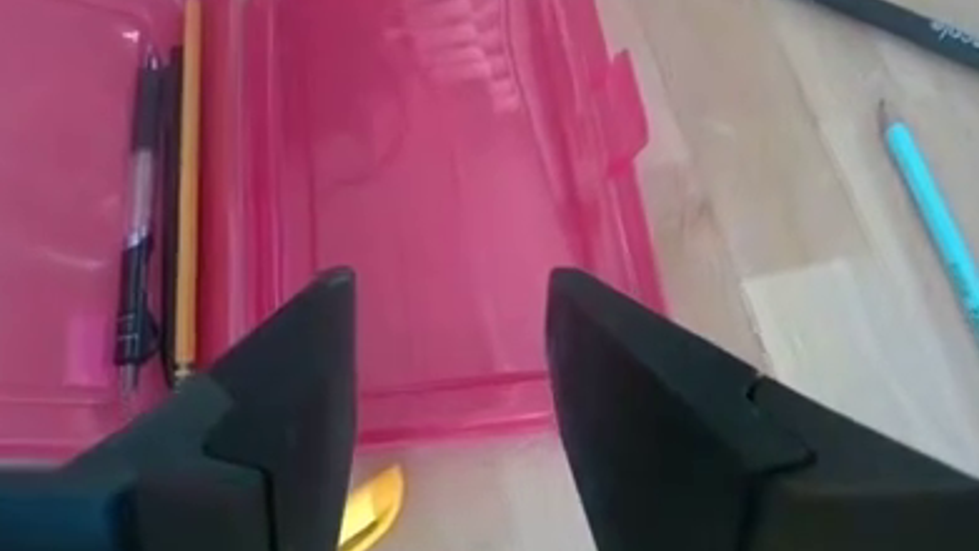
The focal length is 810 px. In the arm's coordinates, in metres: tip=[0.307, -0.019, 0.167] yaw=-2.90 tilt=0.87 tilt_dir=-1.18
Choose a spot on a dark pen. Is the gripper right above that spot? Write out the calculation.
Dark pen: at (146, 209)
Spot straight below the gripper: (495, 497)
Error right in the image ≈ -0.126 m
Error up in the image ≈ 0.105 m
Image right, in the arm's axes = (cos(yaw), sin(yaw)) = (cos(-2.90), sin(-2.90)) = (-0.971, -0.239)
Image up, in the arm's axes = (-sin(yaw), cos(yaw)) = (0.239, -0.971)
Move = error right × image right + error up × image up = -0.126 × (-0.971, -0.239) + 0.105 × (0.239, -0.971) = (0.147, -0.072) m
New position = tip + move = (0.307, -0.019) + (0.147, -0.072) = (0.454, -0.091) m
Length of the move = √(0.147² + (-0.072)²) = 0.164 m
Lined up (within 0.02 m)? 0.164 ≥ 0.02, so no
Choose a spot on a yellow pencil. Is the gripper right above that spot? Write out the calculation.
Yellow pencil: at (189, 181)
Spot straight below the gripper: (495, 497)
Error right in the image ≈ -0.111 m
Error up in the image ≈ 0.116 m
Image right, in the arm's axes = (cos(yaw), sin(yaw)) = (cos(-2.90), sin(-2.90)) = (-0.971, -0.239)
Image up, in the arm's axes = (-sin(yaw), cos(yaw)) = (0.239, -0.971)
Move = error right × image right + error up × image up = -0.111 × (-0.971, -0.239) + 0.116 × (0.239, -0.971) = (0.136, -0.086) m
New position = tip + move = (0.307, -0.019) + (0.136, -0.086) = (0.443, -0.105) m
Length of the move = √(0.136² + (-0.086)²) = 0.161 m
Lined up (within 0.02 m)? 0.161 ≥ 0.02, so no
